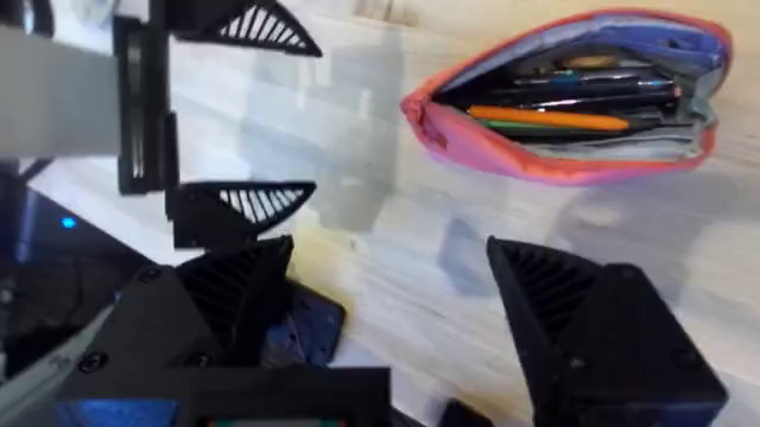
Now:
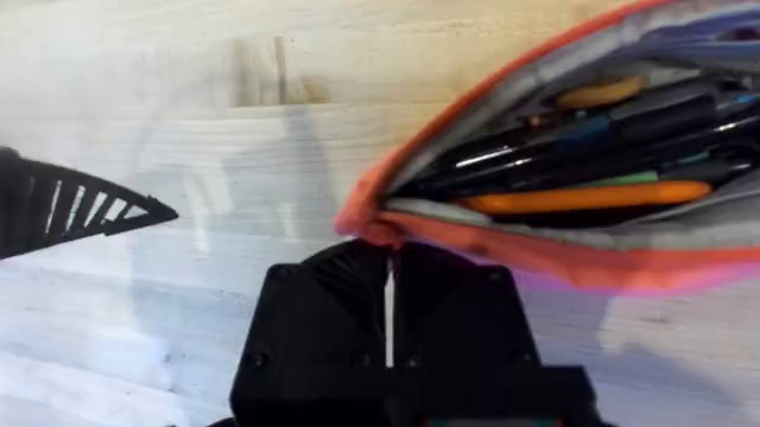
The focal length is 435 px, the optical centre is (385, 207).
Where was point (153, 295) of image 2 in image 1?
[255, 132]
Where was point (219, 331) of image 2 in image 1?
[294, 166]
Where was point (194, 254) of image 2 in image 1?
[292, 110]
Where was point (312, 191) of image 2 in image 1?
[387, 86]
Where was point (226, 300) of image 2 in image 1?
[305, 148]
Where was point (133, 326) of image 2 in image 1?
[234, 150]
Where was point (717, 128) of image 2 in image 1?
[638, 95]
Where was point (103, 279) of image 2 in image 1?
[222, 113]
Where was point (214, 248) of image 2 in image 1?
[307, 109]
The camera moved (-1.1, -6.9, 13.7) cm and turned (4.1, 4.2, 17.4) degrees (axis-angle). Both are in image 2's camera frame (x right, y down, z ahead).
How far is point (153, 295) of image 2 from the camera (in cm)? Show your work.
In image 1: (255, 132)
Lens distortion: small
With the camera's turn undone = (255, 132) rotated by (-4.1, -4.2, -17.4) degrees = (209, 210)
Shift in y = 210 - 295 = -85 px
Pixels from centre = 210 - 207 = 3 px
Depth = (focal length · move down - pixels from centre · move ahead) / shift = (435 · (-6.9) - 3 · 13.7) / (-85) = (-3001.5 - 41.1) / (-85) = -3042.6 / (-85) = 35.8 cm
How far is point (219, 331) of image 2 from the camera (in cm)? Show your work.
In image 1: (294, 166)
Lens distortion: small
With the camera's turn undone = (294, 166) rotated by (-4.1, -4.2, -17.4) degrees = (257, 231)
Shift in y = 231 - 331 = -100 px
Pixels from centre = 231 - 207 = 24 px
Depth = (focal length · move down - pixels from centre · move ahead) / shift = (435 · (-6.9) - 24 · 13.7) / (-100) = (-3001.5 - 328.8) / (-100) = -3330.3 / (-100) = 33.3 cm
